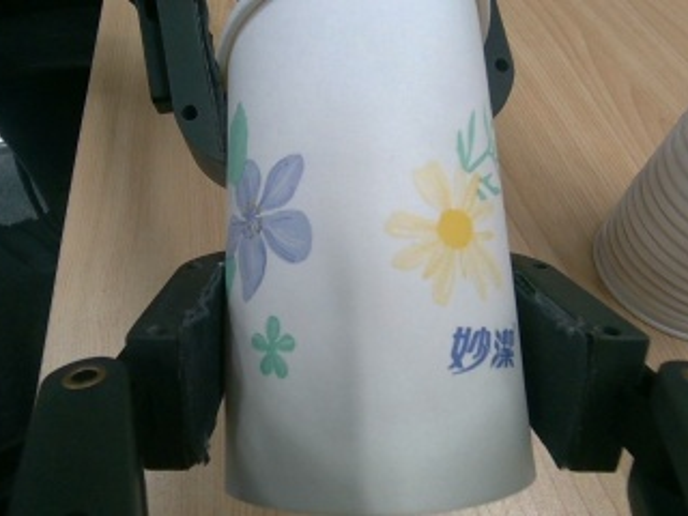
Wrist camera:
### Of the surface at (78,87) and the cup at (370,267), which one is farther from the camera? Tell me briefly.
the surface at (78,87)

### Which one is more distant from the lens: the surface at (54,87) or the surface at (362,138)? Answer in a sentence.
The surface at (54,87) is farther.

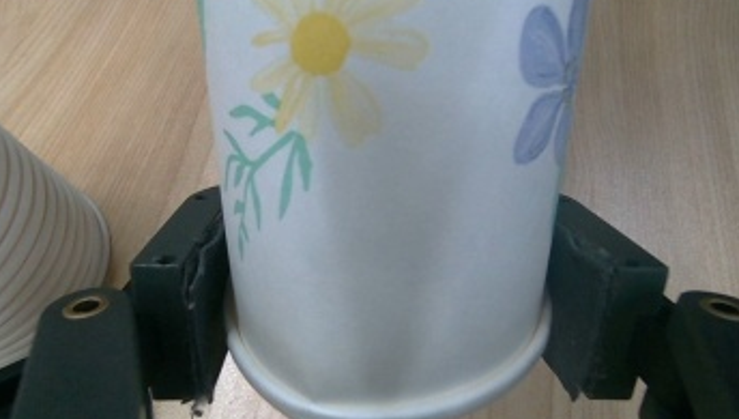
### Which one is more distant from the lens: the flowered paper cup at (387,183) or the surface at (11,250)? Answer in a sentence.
The surface at (11,250) is farther.

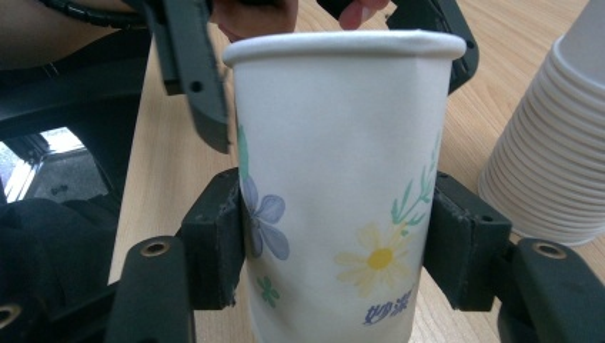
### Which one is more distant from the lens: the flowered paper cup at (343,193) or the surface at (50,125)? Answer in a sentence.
The surface at (50,125) is farther.

